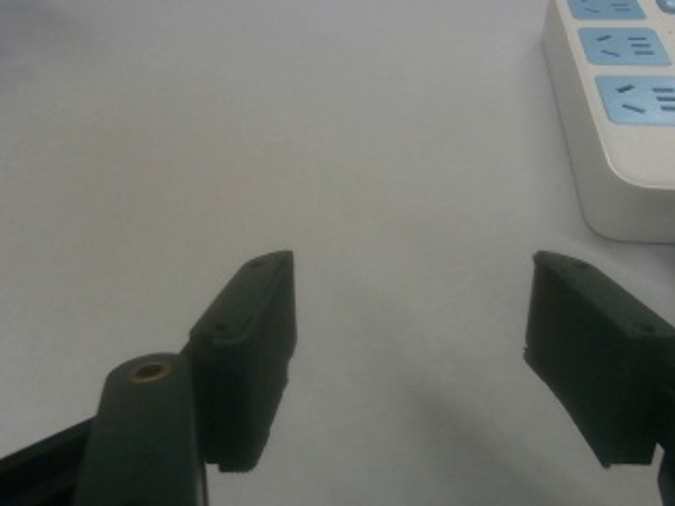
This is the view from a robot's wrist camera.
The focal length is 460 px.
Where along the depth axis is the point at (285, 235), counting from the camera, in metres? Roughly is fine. 0.18
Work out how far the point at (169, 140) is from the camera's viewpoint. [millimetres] 230
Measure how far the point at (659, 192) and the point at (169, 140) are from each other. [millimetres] 209
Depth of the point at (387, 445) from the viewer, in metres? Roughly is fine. 0.13
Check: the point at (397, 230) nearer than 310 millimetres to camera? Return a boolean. true
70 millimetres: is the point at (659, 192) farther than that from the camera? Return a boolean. true
